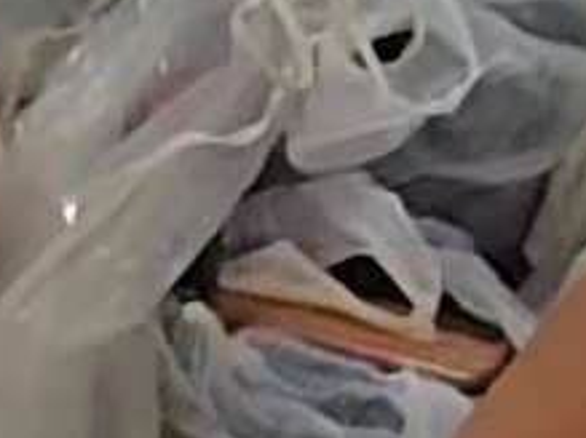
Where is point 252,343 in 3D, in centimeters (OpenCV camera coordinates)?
(-2.1, 6.5, 87.8)

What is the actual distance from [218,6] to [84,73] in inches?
3.37

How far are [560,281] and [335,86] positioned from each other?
0.650 ft

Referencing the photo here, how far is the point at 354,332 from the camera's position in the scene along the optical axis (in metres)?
0.884

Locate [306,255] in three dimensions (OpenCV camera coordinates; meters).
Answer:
(0.007, 0.019, 0.911)

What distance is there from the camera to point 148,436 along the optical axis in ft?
2.653

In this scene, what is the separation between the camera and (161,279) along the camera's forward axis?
823mm

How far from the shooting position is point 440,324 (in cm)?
89.0

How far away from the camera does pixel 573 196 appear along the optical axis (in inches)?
38.58

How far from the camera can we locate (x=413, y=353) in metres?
0.876

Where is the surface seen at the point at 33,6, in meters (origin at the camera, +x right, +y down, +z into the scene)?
(-0.162, -0.133, 1.037)

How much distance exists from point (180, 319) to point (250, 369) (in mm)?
52

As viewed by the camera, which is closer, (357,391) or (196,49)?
(357,391)

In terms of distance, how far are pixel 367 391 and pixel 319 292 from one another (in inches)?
2.88

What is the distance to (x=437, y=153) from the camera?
942 mm

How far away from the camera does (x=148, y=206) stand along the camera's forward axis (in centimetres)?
78.3

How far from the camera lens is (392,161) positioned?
0.929 metres

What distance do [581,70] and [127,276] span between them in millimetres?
327

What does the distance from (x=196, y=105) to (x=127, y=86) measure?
0.067 m
